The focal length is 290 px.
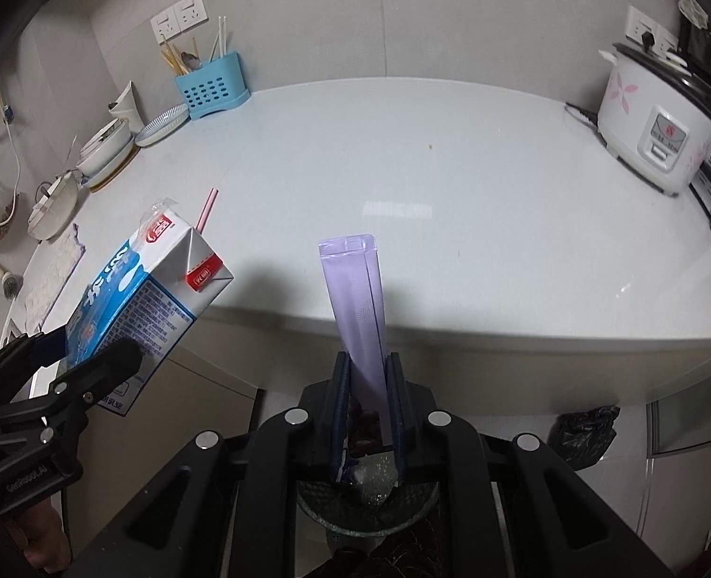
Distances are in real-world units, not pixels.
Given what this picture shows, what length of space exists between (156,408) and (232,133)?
58.0cm

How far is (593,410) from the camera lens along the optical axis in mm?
677

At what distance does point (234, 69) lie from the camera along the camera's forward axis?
1.546ft

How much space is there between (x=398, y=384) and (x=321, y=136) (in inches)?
15.40

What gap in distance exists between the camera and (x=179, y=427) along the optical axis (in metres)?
0.553

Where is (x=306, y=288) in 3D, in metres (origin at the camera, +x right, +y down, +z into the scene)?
(-0.043, 0.000, 0.254)

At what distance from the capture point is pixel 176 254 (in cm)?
13.2

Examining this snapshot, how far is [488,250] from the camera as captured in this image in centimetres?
25.0

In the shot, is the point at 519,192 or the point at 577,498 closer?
the point at 577,498

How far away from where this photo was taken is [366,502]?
528 millimetres

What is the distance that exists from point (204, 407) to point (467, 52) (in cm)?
104.1

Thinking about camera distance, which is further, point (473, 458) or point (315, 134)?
point (315, 134)

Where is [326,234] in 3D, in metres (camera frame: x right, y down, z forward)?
(-0.029, -0.053, 0.282)

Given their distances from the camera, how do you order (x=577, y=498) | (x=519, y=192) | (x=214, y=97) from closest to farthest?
(x=577, y=498) → (x=519, y=192) → (x=214, y=97)

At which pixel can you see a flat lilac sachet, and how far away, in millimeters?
(357, 305), 116 millimeters

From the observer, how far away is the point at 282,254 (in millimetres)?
278

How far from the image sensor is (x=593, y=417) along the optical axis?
665 mm

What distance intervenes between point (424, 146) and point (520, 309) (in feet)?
0.807

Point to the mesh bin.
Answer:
[364,507]
